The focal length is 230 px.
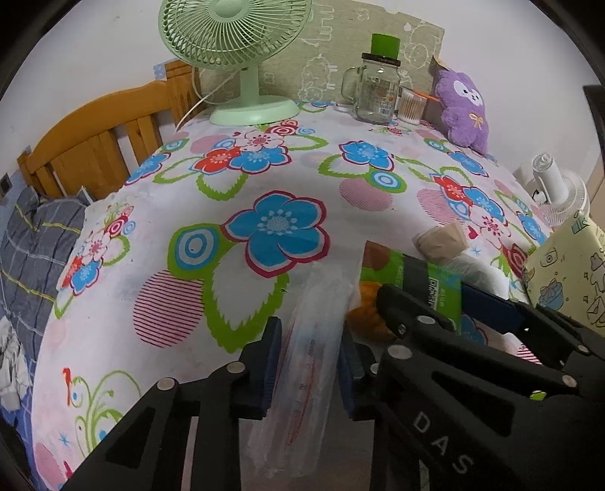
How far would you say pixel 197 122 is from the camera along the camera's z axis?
14.01 inches

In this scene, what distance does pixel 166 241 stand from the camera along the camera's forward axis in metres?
0.17

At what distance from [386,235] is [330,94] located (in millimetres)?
449

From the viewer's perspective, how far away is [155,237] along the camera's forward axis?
6.70 inches

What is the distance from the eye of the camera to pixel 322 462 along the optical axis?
0.281 ft

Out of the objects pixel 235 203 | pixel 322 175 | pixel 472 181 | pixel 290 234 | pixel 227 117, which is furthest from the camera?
pixel 227 117

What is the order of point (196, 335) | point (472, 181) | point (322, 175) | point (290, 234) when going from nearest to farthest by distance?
point (196, 335) → point (290, 234) → point (322, 175) → point (472, 181)

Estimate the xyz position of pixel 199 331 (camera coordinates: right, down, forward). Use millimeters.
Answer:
(-64, 41, 127)

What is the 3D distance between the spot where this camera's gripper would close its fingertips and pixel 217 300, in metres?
0.06

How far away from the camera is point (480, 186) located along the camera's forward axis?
0.27 m

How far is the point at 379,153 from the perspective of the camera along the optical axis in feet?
0.92

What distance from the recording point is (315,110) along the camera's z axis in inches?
15.80

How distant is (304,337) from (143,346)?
10.4cm

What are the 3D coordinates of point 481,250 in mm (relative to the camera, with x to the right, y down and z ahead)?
(173, -13, 181)

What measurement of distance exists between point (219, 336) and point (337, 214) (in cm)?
13.4

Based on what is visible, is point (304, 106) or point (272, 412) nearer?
point (272, 412)

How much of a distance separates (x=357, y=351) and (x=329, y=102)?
1.809 ft

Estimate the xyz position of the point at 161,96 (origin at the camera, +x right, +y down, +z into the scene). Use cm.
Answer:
(-33.5, -39.1, 35.8)

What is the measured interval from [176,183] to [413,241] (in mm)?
247

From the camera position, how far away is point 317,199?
0.21 m

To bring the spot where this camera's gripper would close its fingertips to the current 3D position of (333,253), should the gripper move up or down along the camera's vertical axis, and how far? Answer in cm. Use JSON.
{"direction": "up", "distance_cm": 4.2}

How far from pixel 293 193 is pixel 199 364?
164mm

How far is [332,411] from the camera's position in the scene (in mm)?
103

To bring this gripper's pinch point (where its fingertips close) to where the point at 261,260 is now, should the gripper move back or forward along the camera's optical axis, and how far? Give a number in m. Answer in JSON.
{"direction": "forward", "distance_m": 0.030}

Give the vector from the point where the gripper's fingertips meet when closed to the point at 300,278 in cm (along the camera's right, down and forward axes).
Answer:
(-0.3, -2.5, 2.2)

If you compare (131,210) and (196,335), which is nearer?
(196,335)
